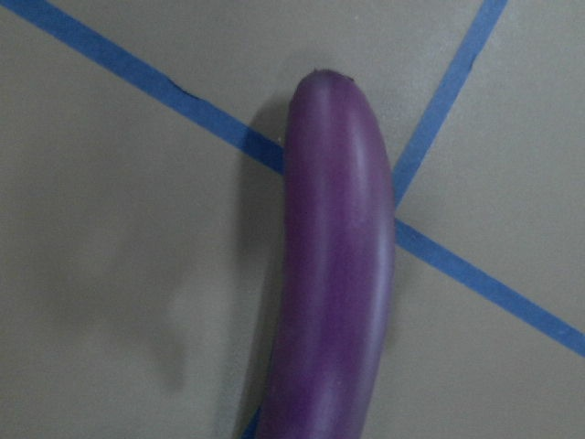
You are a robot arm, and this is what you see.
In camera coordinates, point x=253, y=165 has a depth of 170 mm.
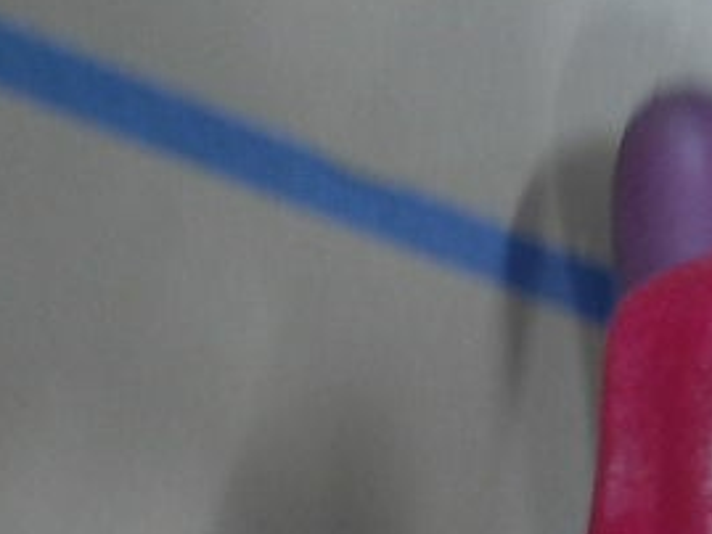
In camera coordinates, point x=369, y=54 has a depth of 195 mm.
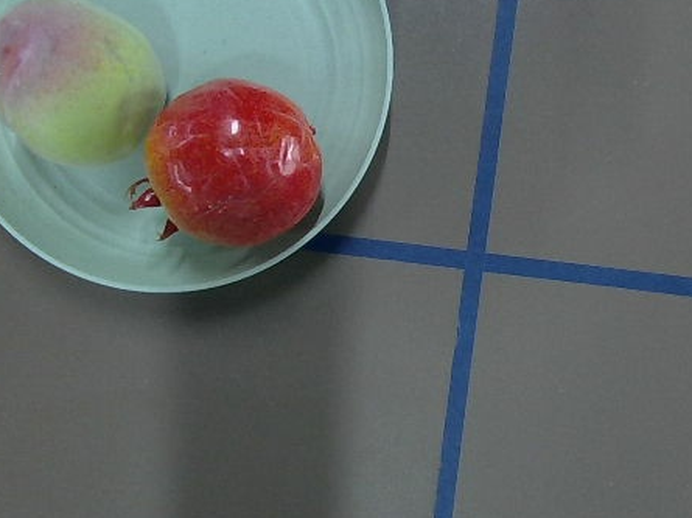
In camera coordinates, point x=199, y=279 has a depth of 369 mm.
